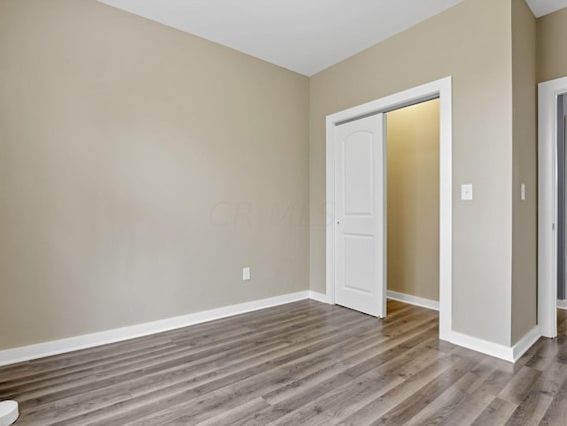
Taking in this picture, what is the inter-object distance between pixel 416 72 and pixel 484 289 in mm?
1865

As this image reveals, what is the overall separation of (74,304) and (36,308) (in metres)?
0.23

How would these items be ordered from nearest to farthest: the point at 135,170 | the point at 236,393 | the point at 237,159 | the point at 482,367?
the point at 236,393
the point at 482,367
the point at 135,170
the point at 237,159

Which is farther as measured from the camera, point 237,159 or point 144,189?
point 237,159

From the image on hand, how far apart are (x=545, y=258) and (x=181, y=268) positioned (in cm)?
307

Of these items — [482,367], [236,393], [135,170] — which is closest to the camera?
[236,393]

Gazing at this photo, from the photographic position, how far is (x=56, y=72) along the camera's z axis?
2.26 meters

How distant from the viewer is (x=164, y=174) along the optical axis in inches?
109

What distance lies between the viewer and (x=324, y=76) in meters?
3.73

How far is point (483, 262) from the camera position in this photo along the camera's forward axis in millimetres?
2416

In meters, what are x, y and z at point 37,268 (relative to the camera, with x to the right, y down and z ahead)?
(-1.73, 0.39, 2.19)

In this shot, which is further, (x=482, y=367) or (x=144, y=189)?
(x=144, y=189)

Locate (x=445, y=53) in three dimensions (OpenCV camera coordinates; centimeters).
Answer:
(130, -128, 263)

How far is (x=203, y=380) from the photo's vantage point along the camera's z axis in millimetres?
1950

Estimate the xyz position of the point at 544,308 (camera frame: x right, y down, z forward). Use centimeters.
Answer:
(214, 79, 271)

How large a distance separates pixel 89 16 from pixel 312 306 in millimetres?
3307

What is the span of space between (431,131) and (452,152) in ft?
3.63

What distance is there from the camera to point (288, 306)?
3.54 metres

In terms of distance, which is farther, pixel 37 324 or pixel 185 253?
pixel 185 253

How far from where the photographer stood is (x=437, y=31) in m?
2.68

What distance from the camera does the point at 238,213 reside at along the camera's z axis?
10.7ft

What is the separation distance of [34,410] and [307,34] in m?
3.36

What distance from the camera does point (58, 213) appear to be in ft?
7.42
